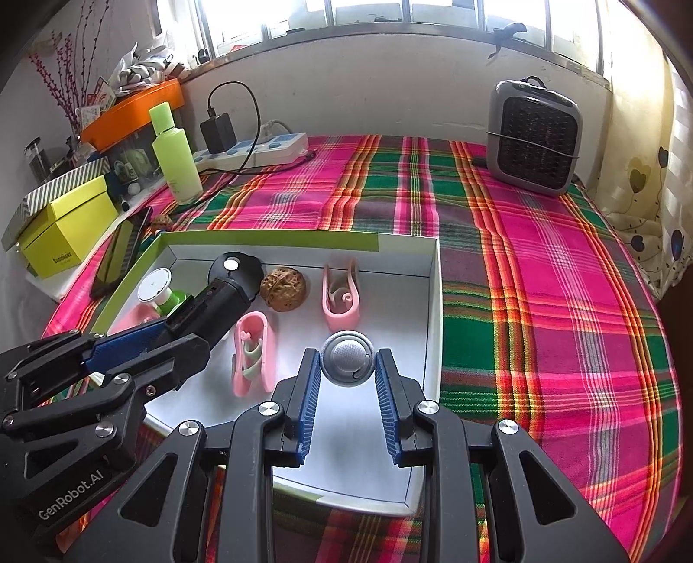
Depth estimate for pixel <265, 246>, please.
18.7 cm
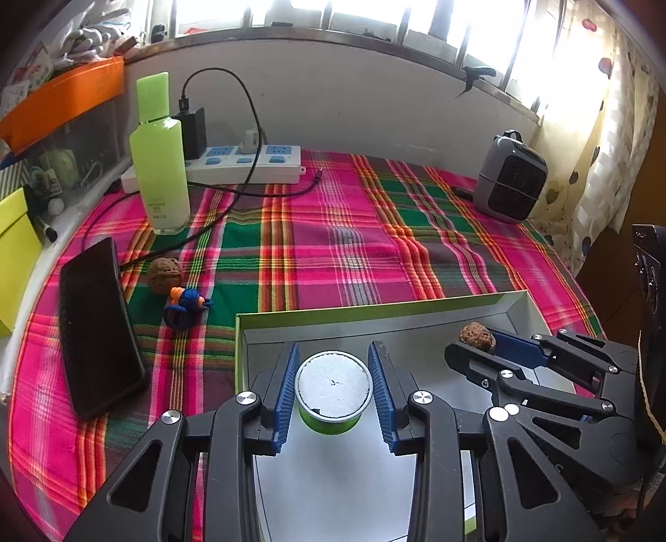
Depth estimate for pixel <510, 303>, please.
19.6 cm
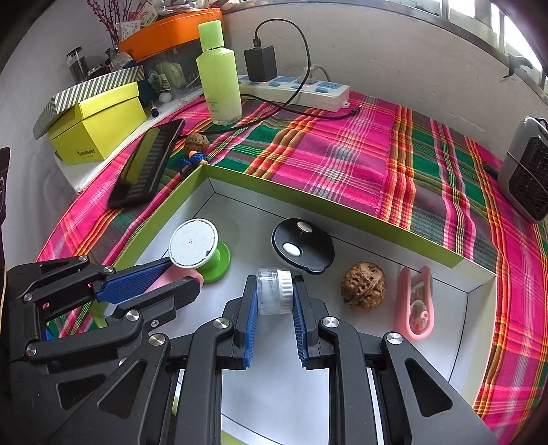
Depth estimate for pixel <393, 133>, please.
22.6 cm
